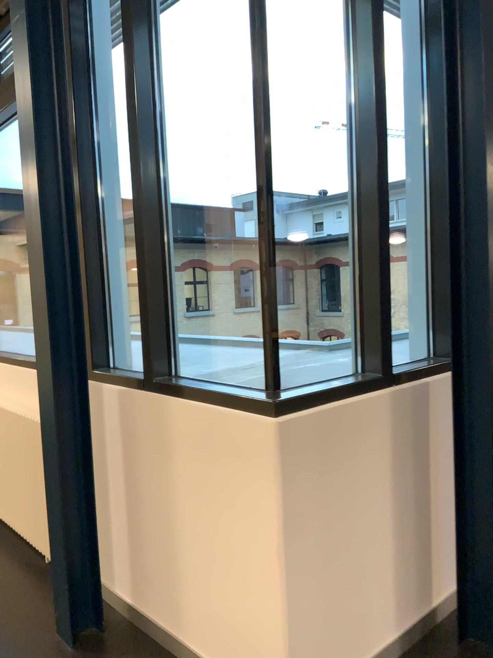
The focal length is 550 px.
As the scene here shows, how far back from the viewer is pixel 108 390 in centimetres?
251

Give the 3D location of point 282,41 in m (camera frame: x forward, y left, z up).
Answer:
(3.71, -0.25, 1.90)

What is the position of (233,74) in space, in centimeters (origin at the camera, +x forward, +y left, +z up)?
(446, 10, 201)

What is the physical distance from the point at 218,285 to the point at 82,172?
869 millimetres

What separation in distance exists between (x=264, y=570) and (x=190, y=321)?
3.38 ft

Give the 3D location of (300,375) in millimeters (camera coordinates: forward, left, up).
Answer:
(2555, -256, -249)

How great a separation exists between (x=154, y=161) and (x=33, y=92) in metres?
0.61

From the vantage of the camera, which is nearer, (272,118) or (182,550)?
(182,550)

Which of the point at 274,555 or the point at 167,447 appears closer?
the point at 274,555

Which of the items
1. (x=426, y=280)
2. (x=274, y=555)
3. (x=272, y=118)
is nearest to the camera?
(x=274, y=555)

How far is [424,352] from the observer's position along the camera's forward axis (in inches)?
100

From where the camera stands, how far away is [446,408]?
2.25 m

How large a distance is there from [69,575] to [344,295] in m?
1.67

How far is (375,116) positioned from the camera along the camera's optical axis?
2035 millimetres

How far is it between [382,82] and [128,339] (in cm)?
160

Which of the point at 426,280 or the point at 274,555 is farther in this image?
the point at 426,280

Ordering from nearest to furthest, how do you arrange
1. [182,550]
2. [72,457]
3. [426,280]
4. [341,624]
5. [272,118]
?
[341,624]
[182,550]
[72,457]
[426,280]
[272,118]

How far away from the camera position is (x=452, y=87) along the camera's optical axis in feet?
6.93

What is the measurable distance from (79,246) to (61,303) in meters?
0.33

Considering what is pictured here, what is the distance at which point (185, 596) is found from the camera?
2164mm

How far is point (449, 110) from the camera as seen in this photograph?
2.12m

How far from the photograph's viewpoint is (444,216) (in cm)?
218

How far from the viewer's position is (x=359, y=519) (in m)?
1.98
